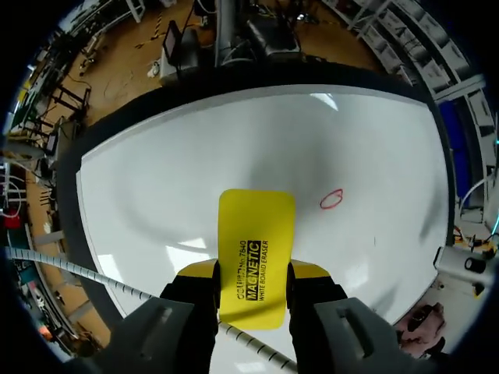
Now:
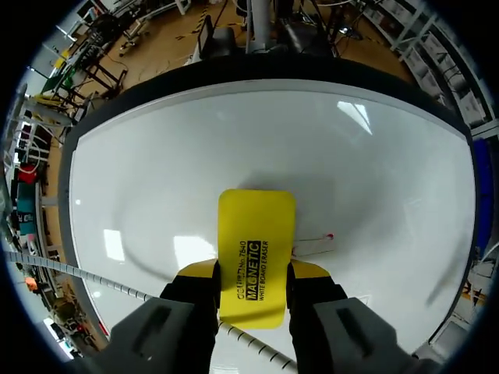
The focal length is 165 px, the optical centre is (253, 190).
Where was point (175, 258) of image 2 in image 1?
hidden
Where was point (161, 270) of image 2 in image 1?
hidden
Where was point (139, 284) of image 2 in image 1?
hidden
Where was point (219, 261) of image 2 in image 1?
on the gripper
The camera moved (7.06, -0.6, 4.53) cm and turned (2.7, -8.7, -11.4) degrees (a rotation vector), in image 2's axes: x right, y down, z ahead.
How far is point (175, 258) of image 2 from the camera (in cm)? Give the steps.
Same point in image 1: hidden, so can't triangulate
Depth ≈ 13.2 cm
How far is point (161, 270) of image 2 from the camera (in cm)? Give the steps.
Same point in image 1: hidden, so can't triangulate
Depth ≈ 13.3 cm
